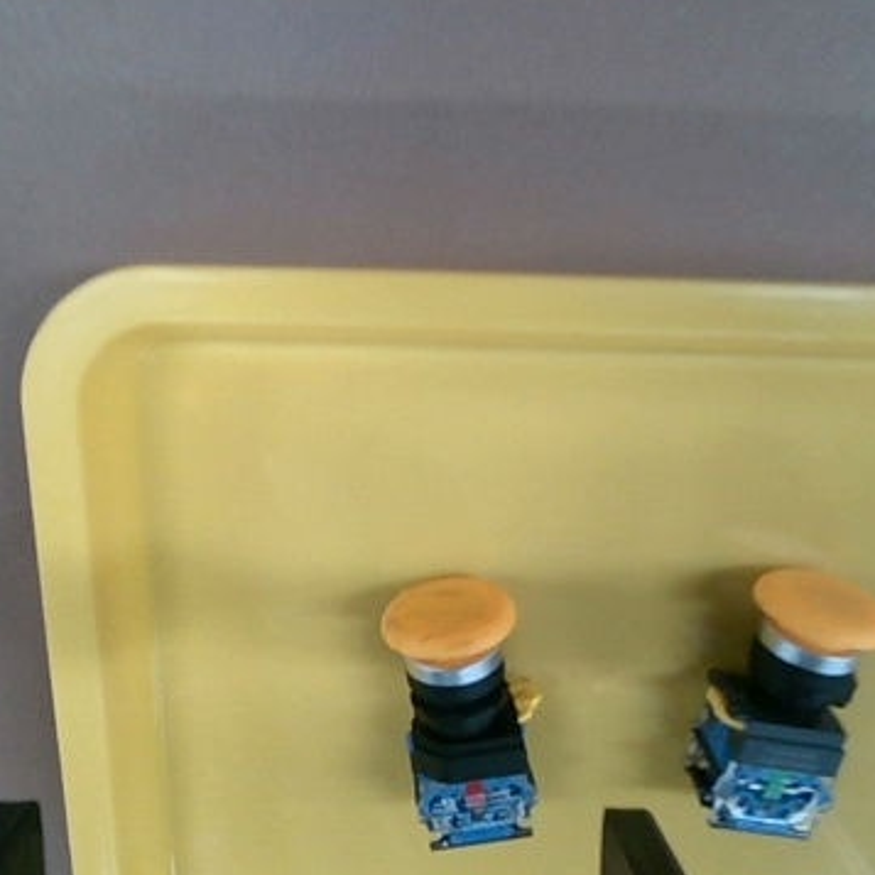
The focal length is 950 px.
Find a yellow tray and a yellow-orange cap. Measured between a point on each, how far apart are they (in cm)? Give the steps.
Yellow tray: pixel (268, 447), depth ~ 27.9 cm
Yellow-orange cap: pixel (442, 623), depth ~ 27.4 cm
Gap across the image ~ 7.2 cm
Depth gap = 27.9 - 27.4 = 0.5 cm
Straight-line distance = sqrt(gap across the image**2 + depth gap**2) = sqrt(7.2**2 + 0.5**2) = 7.2 cm
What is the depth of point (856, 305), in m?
0.241
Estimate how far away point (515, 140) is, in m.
0.253
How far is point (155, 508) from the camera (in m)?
0.284
